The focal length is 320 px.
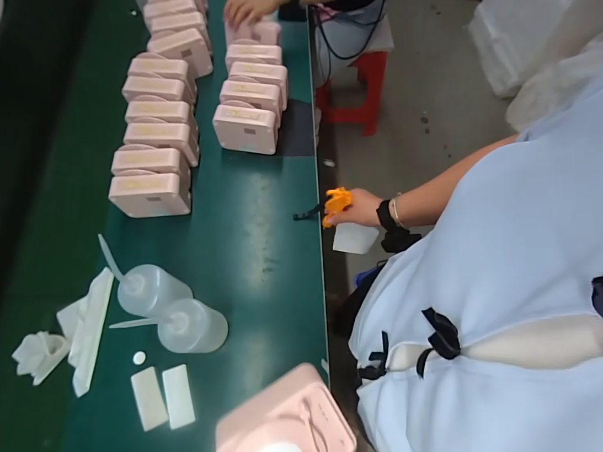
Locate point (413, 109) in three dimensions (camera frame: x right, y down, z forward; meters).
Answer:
(0.568, -0.590, 1.603)

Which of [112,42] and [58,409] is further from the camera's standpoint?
[112,42]

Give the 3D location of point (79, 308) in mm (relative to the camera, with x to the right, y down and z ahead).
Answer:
(-414, 154, 589)

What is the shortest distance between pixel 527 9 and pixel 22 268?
1949mm

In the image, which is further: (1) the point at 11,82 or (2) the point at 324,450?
(1) the point at 11,82

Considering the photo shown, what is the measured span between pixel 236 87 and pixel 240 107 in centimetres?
5.1

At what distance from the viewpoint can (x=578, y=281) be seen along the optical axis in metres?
0.171

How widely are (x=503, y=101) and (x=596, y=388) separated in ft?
6.253

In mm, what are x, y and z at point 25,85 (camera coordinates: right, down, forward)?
(-1233, -631, 1410)

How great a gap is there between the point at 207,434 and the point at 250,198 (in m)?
0.449

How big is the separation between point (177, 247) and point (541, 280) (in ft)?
2.053

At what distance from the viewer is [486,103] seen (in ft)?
5.463

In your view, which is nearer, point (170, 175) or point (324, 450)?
point (324, 450)

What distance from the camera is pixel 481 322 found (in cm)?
20.6

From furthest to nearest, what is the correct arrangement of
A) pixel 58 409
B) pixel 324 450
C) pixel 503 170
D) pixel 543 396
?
pixel 58 409 > pixel 324 450 > pixel 503 170 > pixel 543 396

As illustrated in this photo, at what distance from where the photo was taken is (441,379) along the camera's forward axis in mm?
215

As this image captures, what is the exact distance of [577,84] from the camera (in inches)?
45.16

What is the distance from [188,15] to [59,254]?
60.5 centimetres

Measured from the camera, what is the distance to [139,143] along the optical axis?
24.26 inches

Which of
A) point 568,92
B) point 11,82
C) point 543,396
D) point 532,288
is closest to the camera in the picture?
point 543,396

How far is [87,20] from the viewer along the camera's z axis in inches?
53.76

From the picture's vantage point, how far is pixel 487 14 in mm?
1435

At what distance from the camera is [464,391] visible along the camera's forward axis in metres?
0.196
